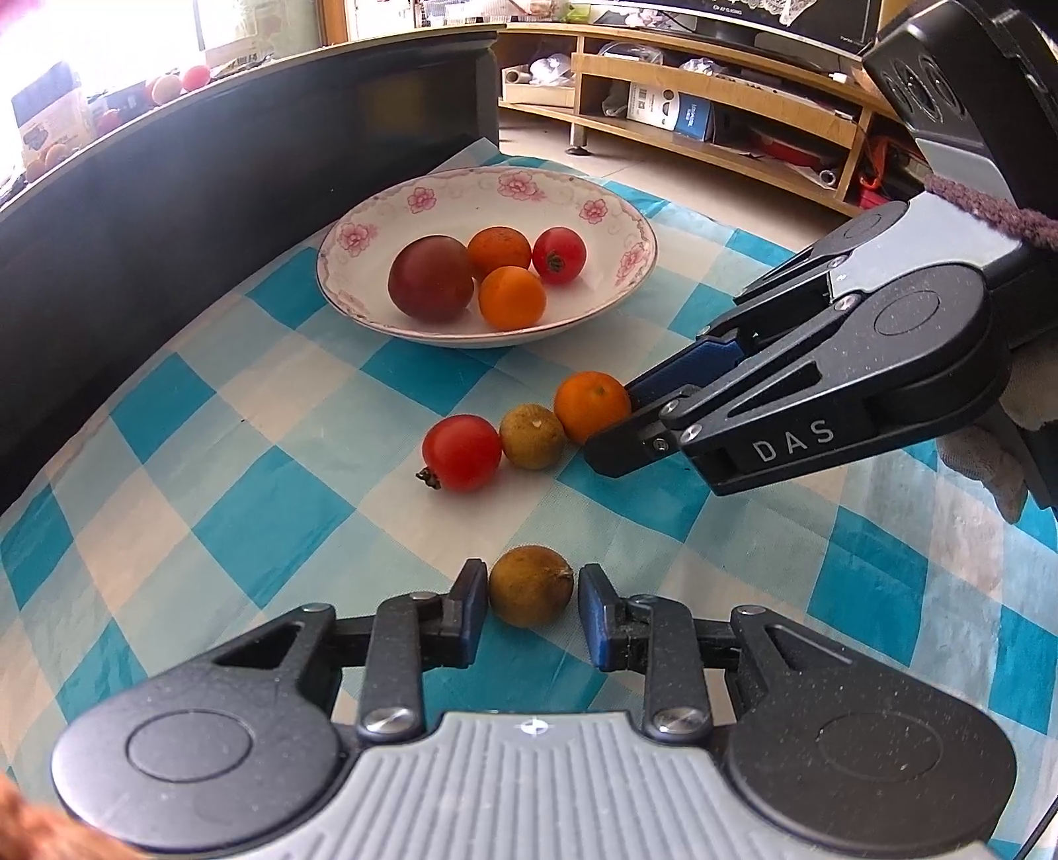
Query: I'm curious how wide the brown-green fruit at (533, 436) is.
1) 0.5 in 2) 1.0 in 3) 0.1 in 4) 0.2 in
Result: 2)
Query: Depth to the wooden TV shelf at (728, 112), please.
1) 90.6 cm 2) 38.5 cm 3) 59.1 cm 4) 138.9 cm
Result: 1)
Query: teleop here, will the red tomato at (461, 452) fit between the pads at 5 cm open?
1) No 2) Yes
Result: 2)
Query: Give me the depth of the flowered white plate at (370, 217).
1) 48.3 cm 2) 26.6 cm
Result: 2)
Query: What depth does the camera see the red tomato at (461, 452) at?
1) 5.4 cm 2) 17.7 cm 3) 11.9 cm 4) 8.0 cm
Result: 2)
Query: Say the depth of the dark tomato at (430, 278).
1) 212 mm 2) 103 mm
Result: 1)
